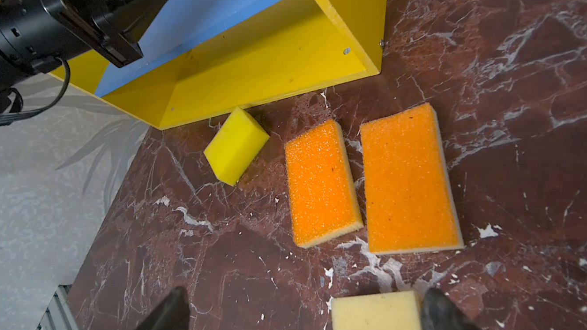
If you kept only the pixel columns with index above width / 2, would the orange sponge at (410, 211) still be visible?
yes
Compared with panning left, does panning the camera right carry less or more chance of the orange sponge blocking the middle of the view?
more
